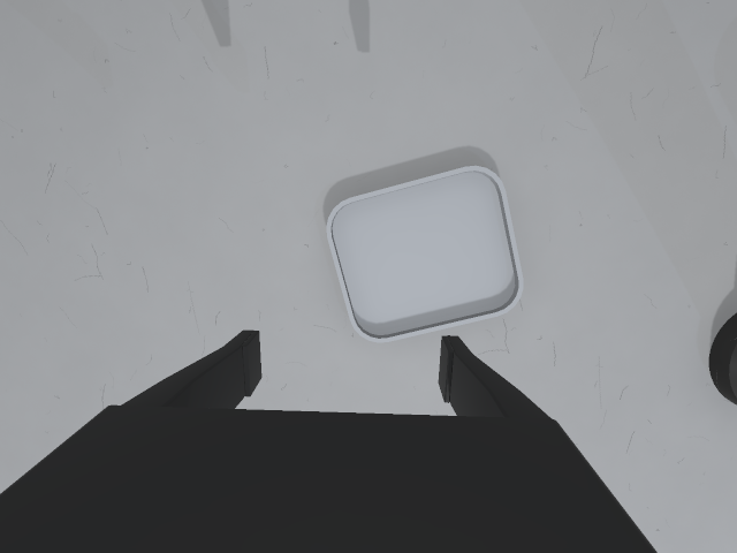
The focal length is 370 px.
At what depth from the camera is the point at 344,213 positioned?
0.275m

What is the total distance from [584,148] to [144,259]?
34.1 centimetres

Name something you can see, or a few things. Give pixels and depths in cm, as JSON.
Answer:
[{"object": "tray", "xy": [426, 255], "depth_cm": 27.7}]

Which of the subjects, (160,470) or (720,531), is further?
(720,531)

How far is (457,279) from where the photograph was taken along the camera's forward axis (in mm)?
279

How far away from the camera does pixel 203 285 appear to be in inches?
11.49

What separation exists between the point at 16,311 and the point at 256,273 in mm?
204

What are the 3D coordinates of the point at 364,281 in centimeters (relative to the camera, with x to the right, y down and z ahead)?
(-0.3, 0.4, 28.3)

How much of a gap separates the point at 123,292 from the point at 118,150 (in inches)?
4.30

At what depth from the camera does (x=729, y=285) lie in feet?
0.900

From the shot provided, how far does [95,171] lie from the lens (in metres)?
0.281

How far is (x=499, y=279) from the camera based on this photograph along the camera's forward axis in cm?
27.8

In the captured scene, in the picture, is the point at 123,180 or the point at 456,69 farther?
the point at 123,180

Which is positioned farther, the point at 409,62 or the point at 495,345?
the point at 495,345

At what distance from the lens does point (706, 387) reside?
0.288 metres

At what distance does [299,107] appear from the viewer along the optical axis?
0.267 meters

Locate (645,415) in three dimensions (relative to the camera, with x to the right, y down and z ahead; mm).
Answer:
(221, 111, 294)
